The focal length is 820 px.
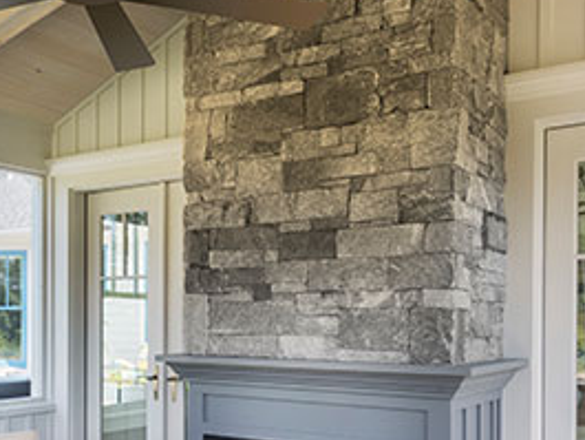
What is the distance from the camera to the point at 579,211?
365 centimetres

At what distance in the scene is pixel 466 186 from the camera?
128 inches

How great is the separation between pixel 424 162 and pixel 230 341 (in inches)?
45.2

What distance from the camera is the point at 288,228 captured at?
348 cm

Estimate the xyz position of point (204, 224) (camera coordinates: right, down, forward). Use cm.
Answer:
(-41, 2, 373)

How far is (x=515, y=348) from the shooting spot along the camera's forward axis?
143 inches

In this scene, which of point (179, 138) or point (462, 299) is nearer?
point (462, 299)

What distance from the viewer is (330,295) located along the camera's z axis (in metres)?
3.35

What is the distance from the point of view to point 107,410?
16.2ft

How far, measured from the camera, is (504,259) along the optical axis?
3661mm

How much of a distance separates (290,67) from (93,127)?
1.92 m

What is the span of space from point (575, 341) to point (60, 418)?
3.06 m

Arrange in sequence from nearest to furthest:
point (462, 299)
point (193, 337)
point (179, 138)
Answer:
point (462, 299) < point (193, 337) < point (179, 138)

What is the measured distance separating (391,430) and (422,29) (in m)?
1.55

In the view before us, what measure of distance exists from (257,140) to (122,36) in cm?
113

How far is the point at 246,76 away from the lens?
3.68 meters

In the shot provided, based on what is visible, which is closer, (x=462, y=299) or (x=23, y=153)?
(x=462, y=299)

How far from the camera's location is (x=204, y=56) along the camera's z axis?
3803 millimetres

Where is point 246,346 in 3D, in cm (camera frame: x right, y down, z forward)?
(-21, 55, 353)

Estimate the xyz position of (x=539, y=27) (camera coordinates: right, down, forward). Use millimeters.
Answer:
(1059, -825, 3729)

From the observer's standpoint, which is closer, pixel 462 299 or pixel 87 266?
pixel 462 299

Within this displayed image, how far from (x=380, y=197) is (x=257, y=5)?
45.6 inches

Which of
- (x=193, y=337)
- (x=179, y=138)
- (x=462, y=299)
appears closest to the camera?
(x=462, y=299)
